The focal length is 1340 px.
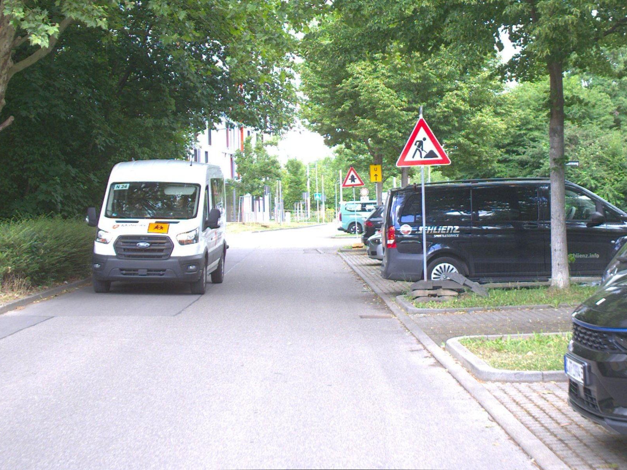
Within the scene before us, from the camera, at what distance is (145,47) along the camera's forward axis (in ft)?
109

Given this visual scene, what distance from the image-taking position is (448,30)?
21.4 metres

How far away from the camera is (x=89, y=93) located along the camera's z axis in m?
31.6

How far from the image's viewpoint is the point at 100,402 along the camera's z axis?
35.2ft

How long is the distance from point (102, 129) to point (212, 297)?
13954 mm

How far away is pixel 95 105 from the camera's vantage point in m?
32.0

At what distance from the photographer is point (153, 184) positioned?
82.7ft

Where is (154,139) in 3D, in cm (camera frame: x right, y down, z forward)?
(-400, -239, 3375)

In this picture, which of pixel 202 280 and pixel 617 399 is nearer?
pixel 617 399

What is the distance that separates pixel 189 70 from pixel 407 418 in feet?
81.7

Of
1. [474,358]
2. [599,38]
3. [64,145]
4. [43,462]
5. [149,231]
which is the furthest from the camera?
[64,145]

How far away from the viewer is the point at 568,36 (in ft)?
54.4

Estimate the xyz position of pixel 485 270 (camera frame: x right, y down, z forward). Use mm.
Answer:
(2865, 582, 22309)

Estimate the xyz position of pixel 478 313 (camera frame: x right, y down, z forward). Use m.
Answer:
(2.28, 1.07, 18.47)

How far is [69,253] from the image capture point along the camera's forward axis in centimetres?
2438

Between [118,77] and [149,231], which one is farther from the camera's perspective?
[118,77]

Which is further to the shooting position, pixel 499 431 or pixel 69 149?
pixel 69 149

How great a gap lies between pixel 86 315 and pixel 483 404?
979 centimetres

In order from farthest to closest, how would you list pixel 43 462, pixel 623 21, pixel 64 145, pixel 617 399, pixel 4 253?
pixel 64 145
pixel 4 253
pixel 623 21
pixel 43 462
pixel 617 399

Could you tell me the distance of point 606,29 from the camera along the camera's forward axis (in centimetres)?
1885

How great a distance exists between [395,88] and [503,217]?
2351 cm

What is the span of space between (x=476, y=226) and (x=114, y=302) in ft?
19.9

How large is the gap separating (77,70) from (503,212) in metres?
13.6
